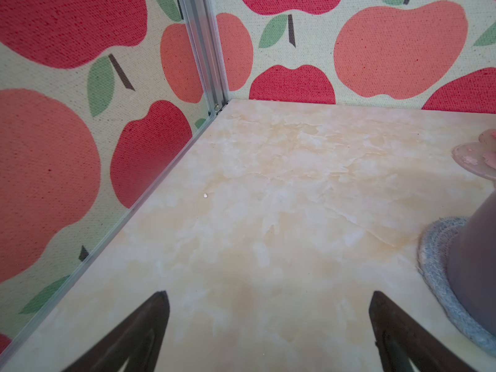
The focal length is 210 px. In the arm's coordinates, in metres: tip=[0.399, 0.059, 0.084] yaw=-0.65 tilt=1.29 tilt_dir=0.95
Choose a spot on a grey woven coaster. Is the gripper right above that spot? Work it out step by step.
Grey woven coaster: pixel (438, 235)
Where the gripper would land: (276, 344)
Offset right in the picture ≈ 0.149 m
Offset up in the picture ≈ 0.069 m
Picture right, in the arm's axes = (cos(yaw), sin(yaw)) = (cos(-0.65), sin(-0.65)) = (0.796, -0.605)
Picture up, in the arm's axes = (-sin(yaw), cos(yaw)) = (0.605, 0.796)
Move = offset right · picture right + offset up · picture up = 0.149 · (0.796, -0.605) + 0.069 · (0.605, 0.796) = (0.160, -0.035) m
New position = tip + move = (0.399, 0.059) + (0.160, -0.035) = (0.559, 0.024) m
Distance to move = √(0.160² + (-0.035)²) = 0.164 m
Lined up (within 0.02 m)? 0.164 ≥ 0.02, so no
